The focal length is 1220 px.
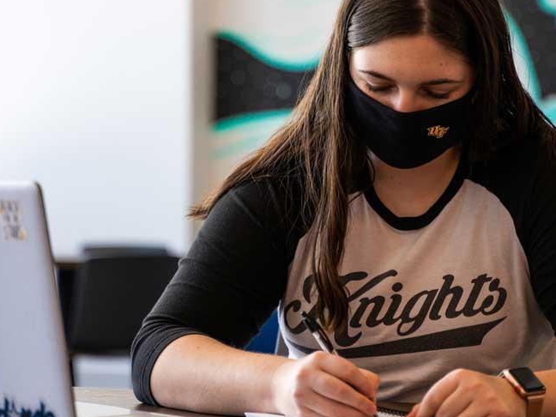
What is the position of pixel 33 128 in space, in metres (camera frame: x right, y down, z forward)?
(-1.00, -0.33, 4.98)

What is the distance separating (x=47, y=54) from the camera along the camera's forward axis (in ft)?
16.2

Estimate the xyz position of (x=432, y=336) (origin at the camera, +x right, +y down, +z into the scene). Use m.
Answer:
(0.20, 0.17, 1.61)

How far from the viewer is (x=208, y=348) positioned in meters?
1.46

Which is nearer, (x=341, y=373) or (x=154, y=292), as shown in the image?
(x=341, y=373)

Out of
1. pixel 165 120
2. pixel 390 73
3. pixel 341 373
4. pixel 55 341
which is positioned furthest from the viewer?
pixel 165 120

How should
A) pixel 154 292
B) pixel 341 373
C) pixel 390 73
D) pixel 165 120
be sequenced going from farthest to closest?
pixel 165 120
pixel 154 292
pixel 390 73
pixel 341 373

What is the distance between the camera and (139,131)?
487 cm

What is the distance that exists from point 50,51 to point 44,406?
13.1ft

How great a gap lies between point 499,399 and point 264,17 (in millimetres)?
3865

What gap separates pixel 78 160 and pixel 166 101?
44 centimetres

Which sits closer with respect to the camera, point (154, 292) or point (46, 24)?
point (154, 292)

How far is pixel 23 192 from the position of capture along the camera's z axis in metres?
1.02

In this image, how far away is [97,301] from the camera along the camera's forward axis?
355 cm

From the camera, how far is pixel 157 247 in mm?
4519

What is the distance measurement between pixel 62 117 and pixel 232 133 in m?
0.70

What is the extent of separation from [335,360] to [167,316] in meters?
0.37

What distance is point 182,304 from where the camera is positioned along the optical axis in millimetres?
1590

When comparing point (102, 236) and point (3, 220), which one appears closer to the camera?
point (3, 220)

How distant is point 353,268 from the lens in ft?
5.43

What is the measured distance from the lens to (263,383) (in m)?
1.36

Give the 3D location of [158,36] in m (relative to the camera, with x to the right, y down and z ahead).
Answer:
(-0.48, -0.68, 4.84)

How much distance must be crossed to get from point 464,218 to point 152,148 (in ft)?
10.8
